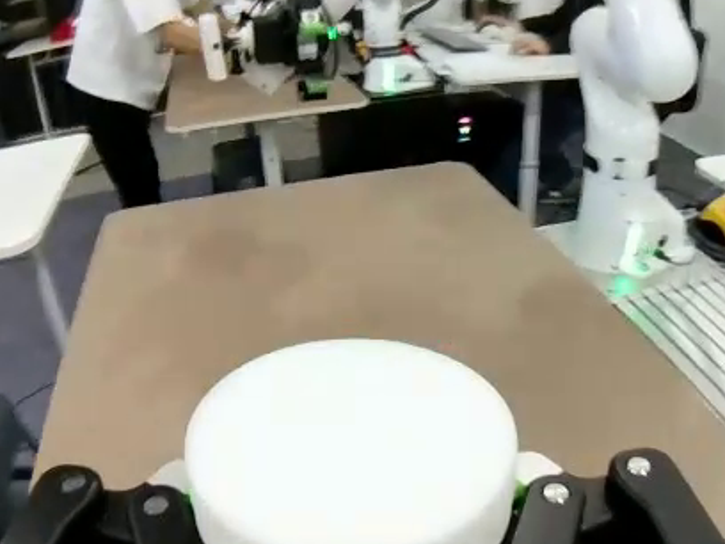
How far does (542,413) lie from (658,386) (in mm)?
118

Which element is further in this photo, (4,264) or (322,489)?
(4,264)

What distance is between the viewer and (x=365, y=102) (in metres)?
1.818

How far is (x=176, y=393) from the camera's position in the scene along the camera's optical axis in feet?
1.915

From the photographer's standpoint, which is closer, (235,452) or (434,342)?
(235,452)

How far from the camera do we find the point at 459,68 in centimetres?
200.8

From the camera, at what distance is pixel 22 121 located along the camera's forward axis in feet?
13.465

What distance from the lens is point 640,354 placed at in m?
0.589

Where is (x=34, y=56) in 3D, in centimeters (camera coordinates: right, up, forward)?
(-218.6, 141.7, 372.8)

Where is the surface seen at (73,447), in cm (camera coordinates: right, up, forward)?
(-25.7, -15.9, 52.2)

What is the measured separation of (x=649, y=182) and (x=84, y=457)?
836 mm

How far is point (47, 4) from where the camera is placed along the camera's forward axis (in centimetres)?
369.3

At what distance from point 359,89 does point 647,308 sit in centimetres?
127.4

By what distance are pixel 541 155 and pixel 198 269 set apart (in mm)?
2033

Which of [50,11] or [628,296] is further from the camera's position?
[50,11]

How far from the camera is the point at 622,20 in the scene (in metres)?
0.758

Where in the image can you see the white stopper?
[350,461]

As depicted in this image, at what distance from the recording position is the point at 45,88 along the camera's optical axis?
12.890ft
